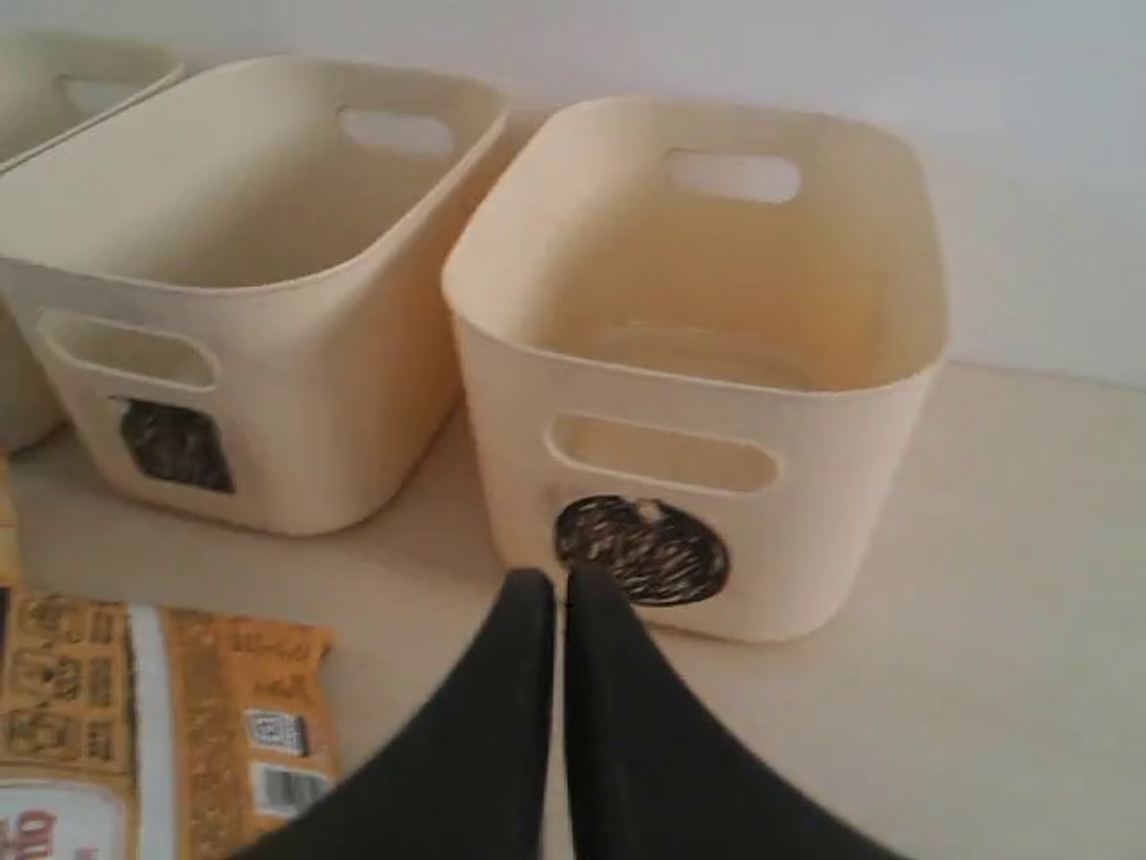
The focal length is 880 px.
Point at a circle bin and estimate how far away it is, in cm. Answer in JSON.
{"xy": [702, 350], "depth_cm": 52.1}
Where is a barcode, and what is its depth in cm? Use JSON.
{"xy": [273, 730], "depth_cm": 27.9}
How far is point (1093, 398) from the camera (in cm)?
49.6
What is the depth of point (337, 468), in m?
0.381
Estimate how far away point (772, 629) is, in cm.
35.2
